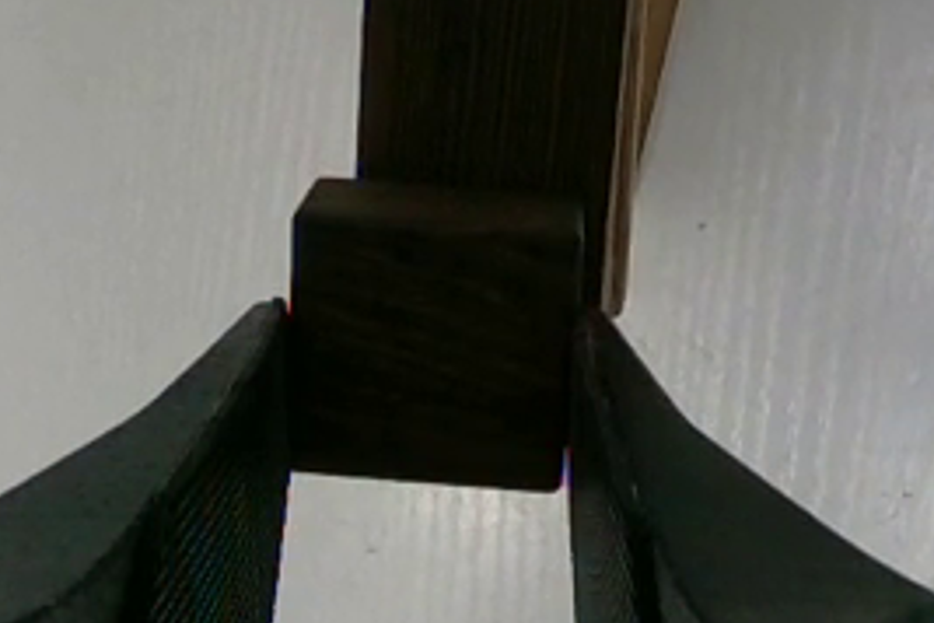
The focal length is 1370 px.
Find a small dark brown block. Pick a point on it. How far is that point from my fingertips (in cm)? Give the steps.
Where the fingertips would meet: pixel (429, 332), depth ≈ 14.9 cm
Small dark brown block: pixel (432, 299), depth ≈ 14.1 cm
Forward = object depth − fingertip depth = 14.1 − 14.9 = -0.8 cm
Right of the fingertips ≈ 0.1 cm
Down from the fingertips ≈ -0.4 cm
Total distance = √(forward² + right² + down²) = √((-0.8)² + 0.1² + (-0.4)²) = 0.9 cm
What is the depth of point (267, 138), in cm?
27.0
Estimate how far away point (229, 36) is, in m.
0.266
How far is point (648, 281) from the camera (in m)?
0.264
